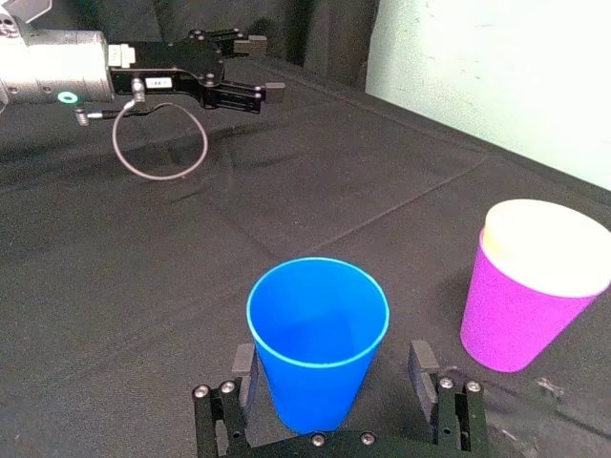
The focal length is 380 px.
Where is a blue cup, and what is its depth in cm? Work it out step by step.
Pixel: (317, 312)
Endpoints: (300, 258), (349, 410)
Span in pixels = √((349 − 300)² + (410 − 258)²) = 160 px
Actual span ≈ 8.4 cm
Distance = focal length × actual span / span in pixels = 380 × 8.4 / 160 = 19.9 cm
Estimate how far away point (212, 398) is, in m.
0.15
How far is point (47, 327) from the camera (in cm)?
25.8
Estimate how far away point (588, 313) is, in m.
0.27
